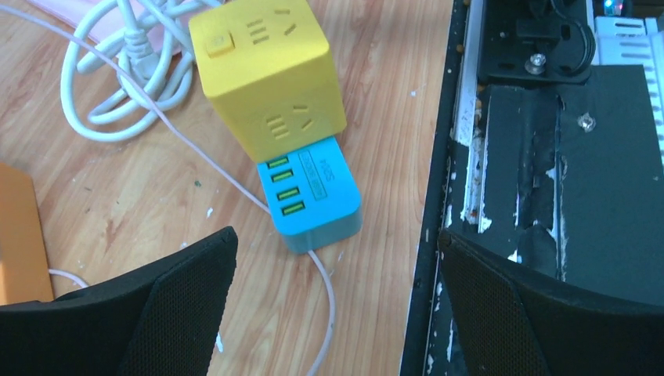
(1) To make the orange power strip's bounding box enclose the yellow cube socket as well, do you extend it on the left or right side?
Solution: right
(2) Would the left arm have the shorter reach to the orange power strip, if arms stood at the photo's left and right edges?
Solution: yes
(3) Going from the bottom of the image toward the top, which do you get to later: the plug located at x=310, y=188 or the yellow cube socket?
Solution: the yellow cube socket
